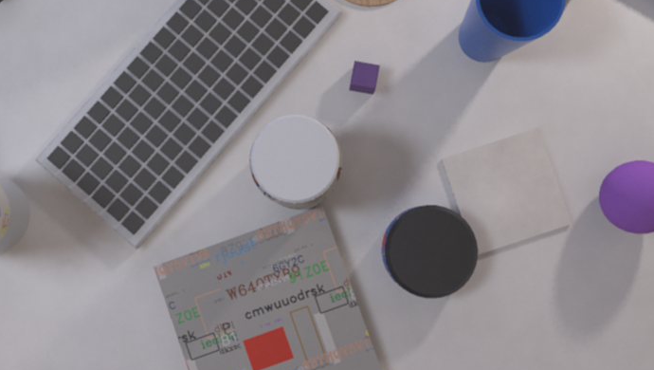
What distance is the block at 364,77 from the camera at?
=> approx. 58.3 centimetres
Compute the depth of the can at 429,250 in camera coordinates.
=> approx. 56.4 centimetres
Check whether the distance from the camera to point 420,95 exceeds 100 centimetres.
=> nope
